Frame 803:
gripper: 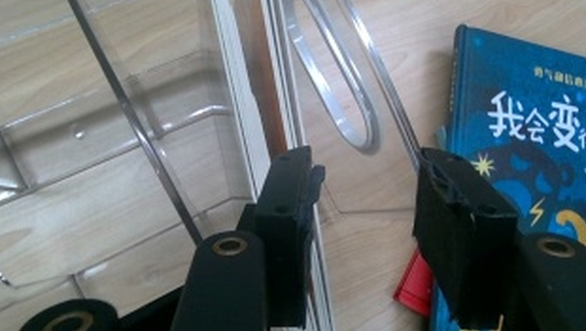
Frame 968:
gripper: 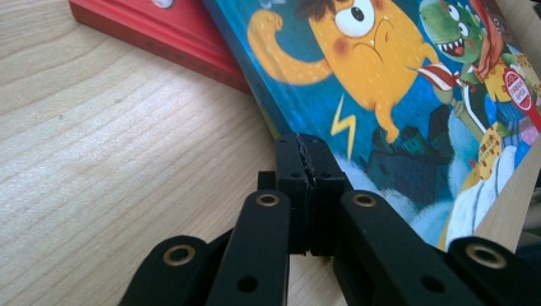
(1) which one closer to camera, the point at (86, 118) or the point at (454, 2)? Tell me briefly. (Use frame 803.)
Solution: Closer: the point at (86, 118)
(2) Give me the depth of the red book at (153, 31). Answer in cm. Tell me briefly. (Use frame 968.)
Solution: Around 11.2 cm.
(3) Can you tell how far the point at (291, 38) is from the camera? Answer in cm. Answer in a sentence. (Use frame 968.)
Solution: The camera is 10.4 cm from the point at (291, 38).
